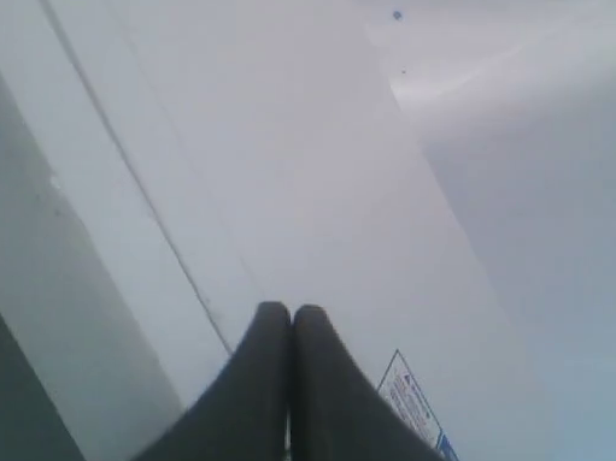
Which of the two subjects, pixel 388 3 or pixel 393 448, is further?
pixel 388 3

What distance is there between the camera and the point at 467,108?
50.0 cm

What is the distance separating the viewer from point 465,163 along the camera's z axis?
509 mm

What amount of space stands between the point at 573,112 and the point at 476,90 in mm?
75

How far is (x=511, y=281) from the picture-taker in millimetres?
519

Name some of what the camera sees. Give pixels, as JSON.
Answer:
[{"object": "sticker", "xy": [414, 403]}]

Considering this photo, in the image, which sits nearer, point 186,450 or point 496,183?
point 186,450

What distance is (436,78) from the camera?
19.86 inches

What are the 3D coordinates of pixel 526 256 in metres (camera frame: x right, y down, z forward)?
(0.183, 0.022, 0.508)

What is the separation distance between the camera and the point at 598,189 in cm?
47.2

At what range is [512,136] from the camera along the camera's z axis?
48.8 cm

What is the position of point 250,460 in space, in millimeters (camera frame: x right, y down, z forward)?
(-6, 26, 68)

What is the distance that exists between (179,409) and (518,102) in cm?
40.7

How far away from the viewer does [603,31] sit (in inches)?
17.64

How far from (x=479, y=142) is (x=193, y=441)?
0.467 m

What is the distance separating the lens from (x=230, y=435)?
74 mm

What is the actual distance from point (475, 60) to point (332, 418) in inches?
18.16
